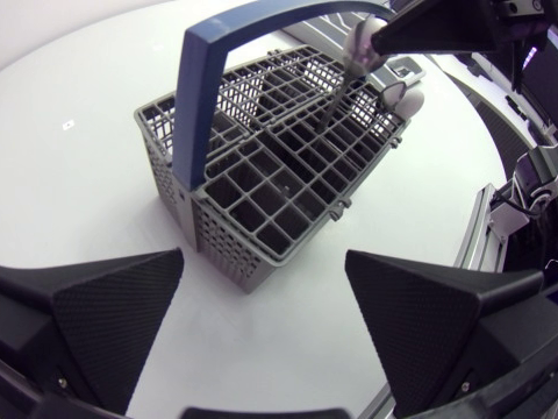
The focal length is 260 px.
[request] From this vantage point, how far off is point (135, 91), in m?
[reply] About 0.325 m from the camera.
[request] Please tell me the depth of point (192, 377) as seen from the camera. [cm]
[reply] Point (192, 377) sits about 19.1 cm away.
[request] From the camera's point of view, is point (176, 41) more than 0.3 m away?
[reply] Yes.
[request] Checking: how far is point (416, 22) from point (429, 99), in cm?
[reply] Somewhere around 56.6 cm.
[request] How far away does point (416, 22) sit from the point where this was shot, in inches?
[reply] I'd say 3.8 in.
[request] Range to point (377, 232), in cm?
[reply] Around 31.0 cm.
